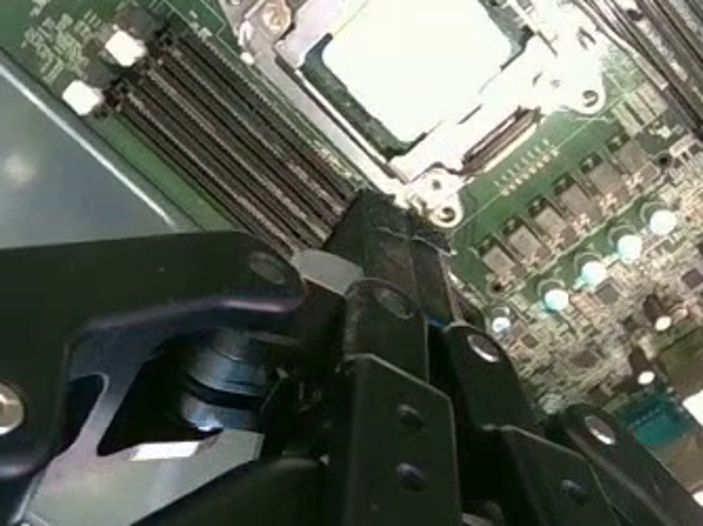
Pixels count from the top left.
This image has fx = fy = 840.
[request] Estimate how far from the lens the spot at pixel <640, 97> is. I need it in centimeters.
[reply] 25.2cm
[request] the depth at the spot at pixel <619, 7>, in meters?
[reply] 0.240m
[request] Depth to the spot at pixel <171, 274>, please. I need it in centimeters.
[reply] 9.9cm
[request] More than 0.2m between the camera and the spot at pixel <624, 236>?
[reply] yes
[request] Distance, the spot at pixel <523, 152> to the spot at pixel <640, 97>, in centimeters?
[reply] 3.8cm
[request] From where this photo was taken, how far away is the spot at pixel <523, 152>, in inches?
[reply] 10.3in
